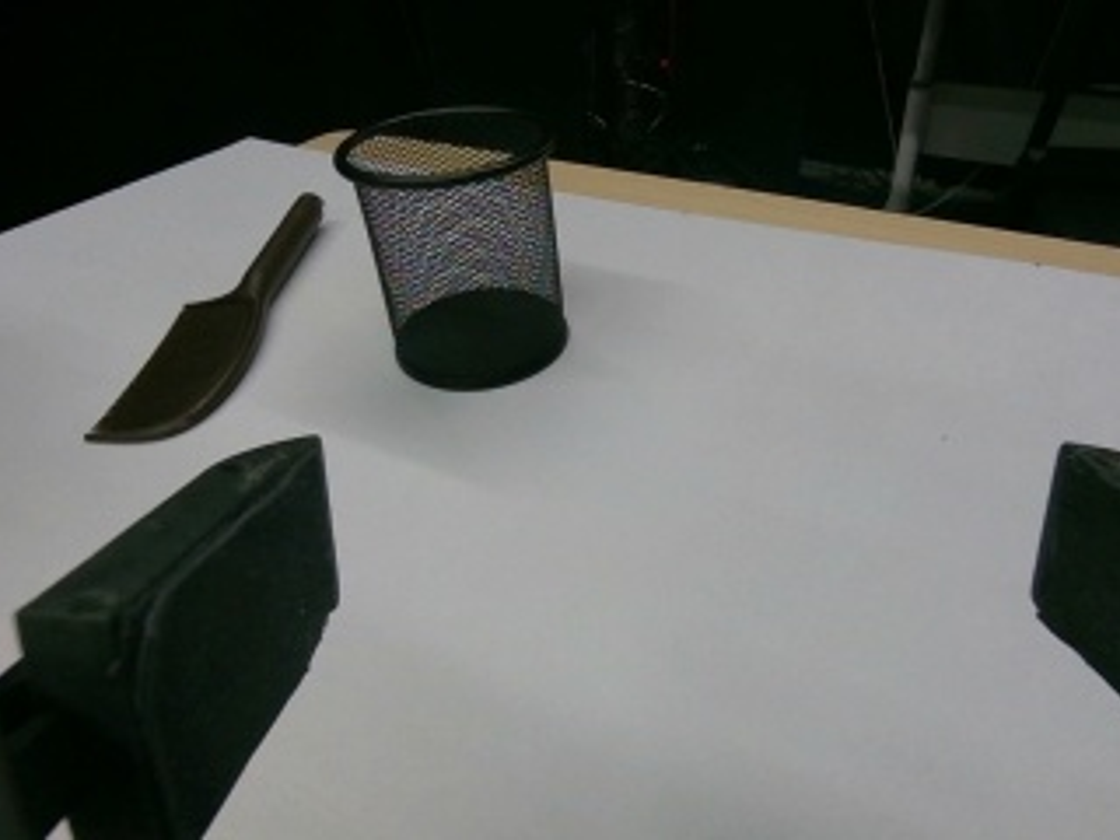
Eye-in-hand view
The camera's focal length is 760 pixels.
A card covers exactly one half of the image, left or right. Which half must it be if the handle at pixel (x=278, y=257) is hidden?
left
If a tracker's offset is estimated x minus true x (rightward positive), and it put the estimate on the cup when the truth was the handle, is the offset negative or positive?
positive
